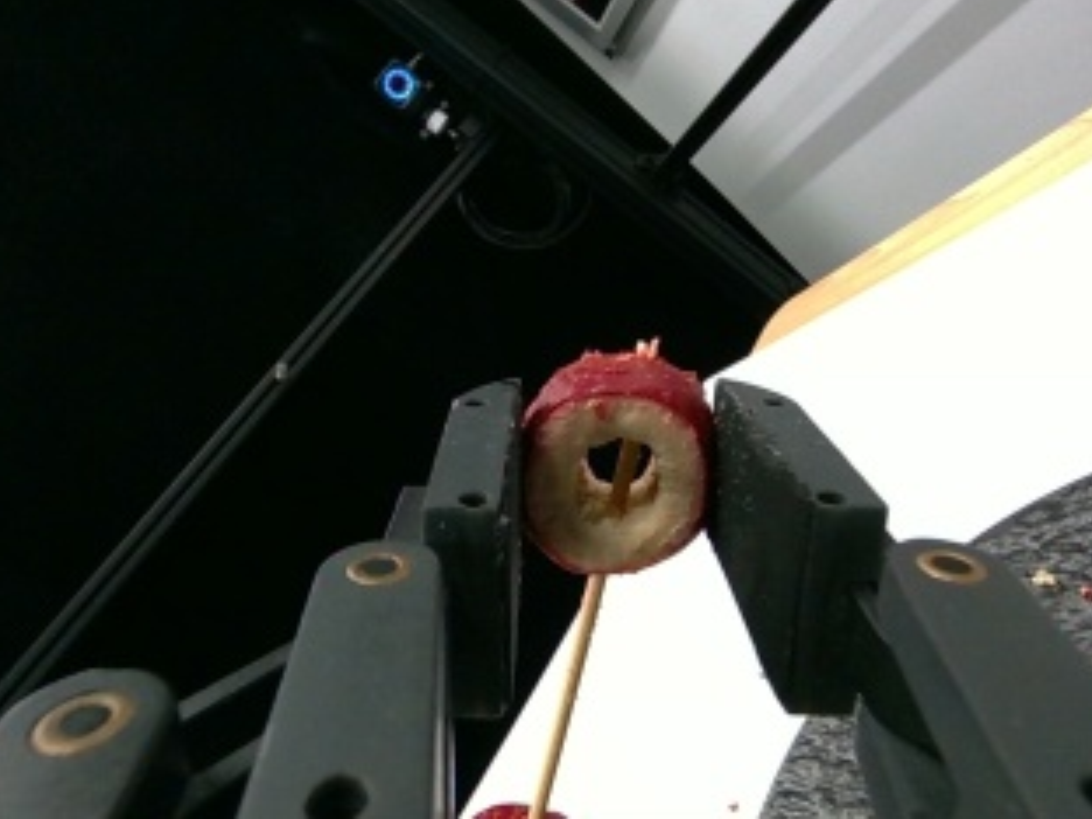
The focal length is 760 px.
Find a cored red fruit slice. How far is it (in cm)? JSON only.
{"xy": [614, 397], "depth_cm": 10.3}
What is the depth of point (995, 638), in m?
0.059
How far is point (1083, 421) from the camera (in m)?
0.233
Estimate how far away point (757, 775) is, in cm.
26.0
